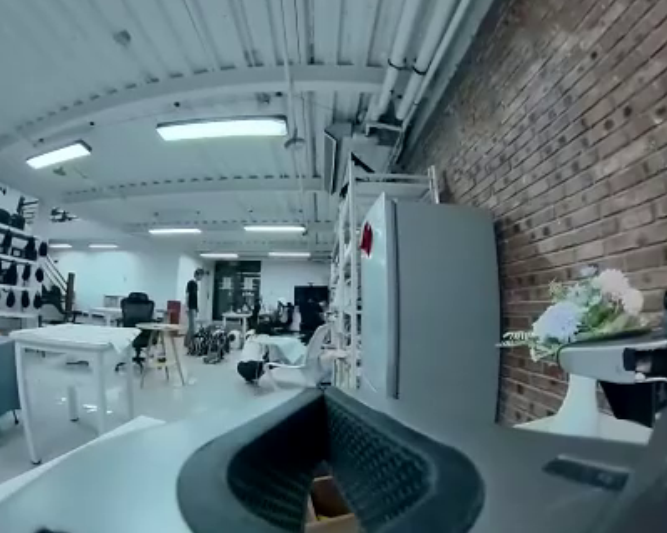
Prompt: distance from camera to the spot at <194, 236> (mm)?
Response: 3966 millimetres.

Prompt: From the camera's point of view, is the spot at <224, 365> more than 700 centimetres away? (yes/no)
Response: No.

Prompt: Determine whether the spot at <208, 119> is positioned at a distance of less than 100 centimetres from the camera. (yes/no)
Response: No.

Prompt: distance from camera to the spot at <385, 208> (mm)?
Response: 1043 millimetres.

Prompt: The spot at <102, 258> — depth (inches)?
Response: 131.4 inches.

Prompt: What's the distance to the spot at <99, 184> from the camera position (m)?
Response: 3.062 metres.

